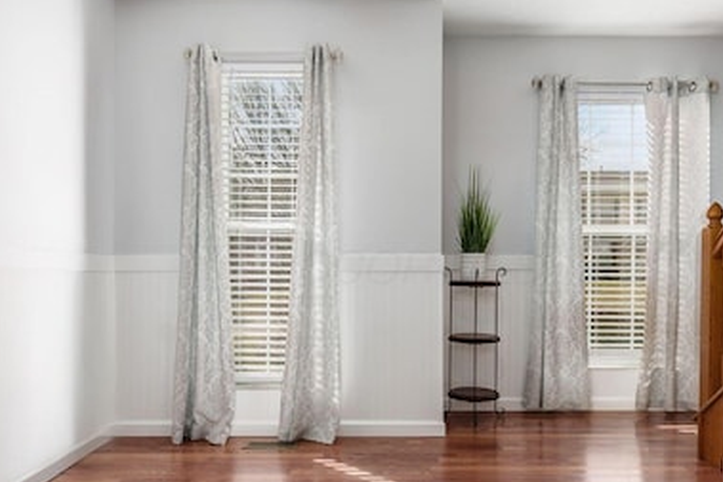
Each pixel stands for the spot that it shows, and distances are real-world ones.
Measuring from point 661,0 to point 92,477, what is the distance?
4.06 meters

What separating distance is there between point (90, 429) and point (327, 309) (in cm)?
141

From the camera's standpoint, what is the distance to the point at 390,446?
4.51 m

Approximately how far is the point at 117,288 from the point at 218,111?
119cm

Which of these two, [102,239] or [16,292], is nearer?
[16,292]

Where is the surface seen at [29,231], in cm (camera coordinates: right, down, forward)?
(-145, -4, 374)

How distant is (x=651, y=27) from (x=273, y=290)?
3.01 metres

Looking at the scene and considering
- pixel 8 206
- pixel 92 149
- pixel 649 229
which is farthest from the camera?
pixel 649 229

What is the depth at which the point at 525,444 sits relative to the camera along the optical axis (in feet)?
14.7

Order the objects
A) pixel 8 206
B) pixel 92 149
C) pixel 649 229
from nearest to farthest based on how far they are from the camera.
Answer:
pixel 8 206 < pixel 92 149 < pixel 649 229

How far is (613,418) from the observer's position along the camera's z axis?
5244 millimetres

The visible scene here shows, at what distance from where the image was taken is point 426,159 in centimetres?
485

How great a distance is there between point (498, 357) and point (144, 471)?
8.35 ft

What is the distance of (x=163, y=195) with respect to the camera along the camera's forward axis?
4940mm

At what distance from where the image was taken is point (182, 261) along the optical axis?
473cm

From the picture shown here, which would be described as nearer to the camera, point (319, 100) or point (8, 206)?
point (8, 206)

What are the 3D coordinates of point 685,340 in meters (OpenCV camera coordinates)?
(2.17, 0.67, 5.40)

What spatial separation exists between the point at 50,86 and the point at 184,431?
1.98 m

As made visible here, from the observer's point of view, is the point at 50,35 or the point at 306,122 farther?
the point at 306,122

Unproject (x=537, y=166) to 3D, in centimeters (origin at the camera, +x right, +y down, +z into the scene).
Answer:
(119, -50, 554)

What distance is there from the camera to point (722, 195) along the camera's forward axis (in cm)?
557

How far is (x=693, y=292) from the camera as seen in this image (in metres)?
5.39

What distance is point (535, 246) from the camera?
5.55m
